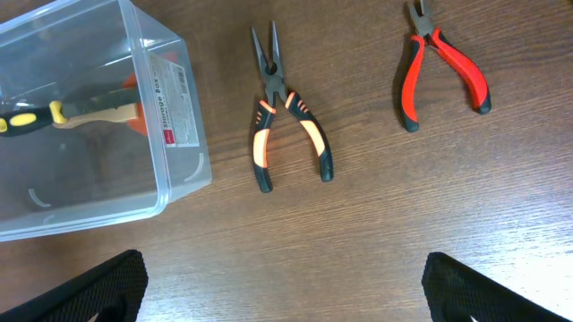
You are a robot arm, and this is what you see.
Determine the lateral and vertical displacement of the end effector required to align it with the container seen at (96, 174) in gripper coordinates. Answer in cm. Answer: The alignment correction needed for the container seen at (96, 174) in the tool frame is 23.7 cm left and 9.6 cm down.
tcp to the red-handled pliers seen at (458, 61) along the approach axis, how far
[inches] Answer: The red-handled pliers seen at (458, 61) is 7.2 in ahead.
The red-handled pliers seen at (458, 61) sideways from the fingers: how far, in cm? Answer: It's 14.5 cm right.
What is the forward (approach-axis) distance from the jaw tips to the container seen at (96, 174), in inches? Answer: That'd be 9.8 in.
